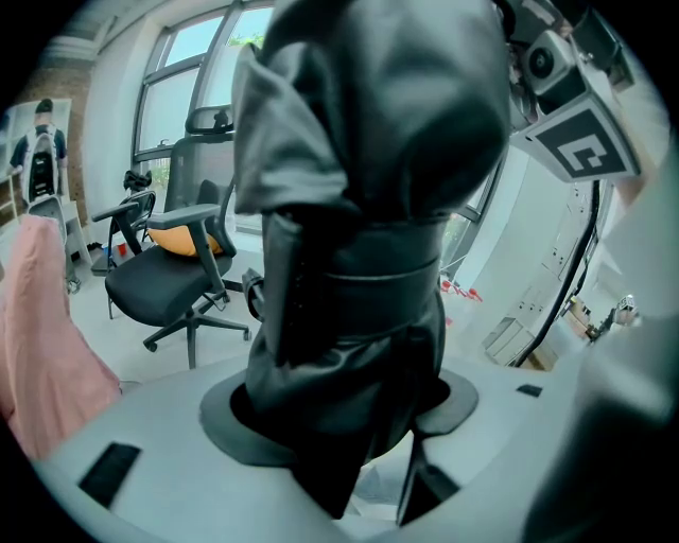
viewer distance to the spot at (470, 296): 1.027 m
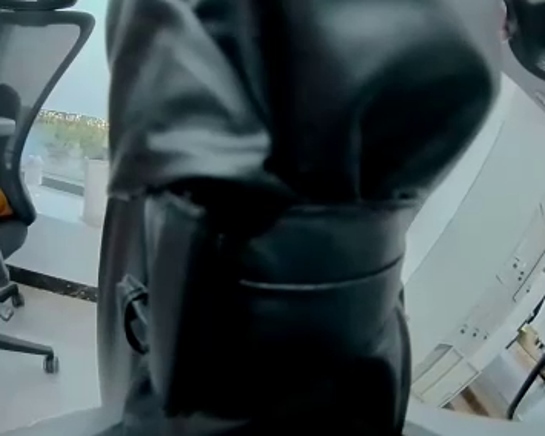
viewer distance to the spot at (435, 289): 1.164 m
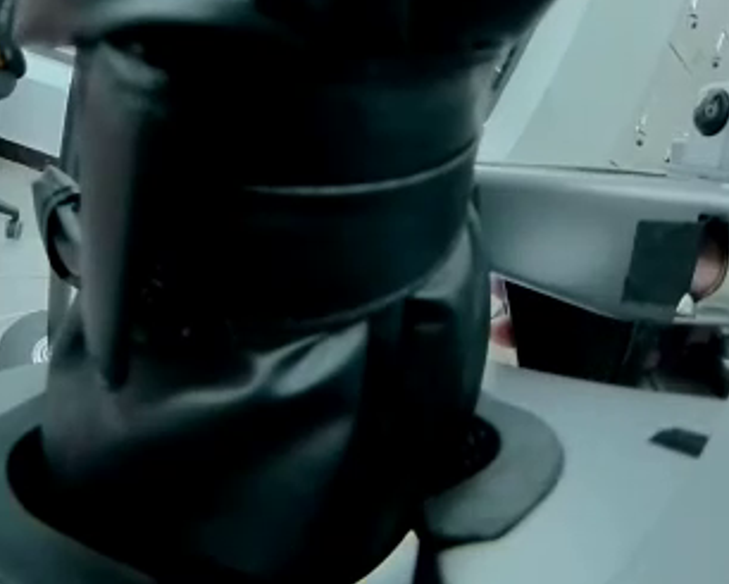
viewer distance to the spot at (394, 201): 0.064 m
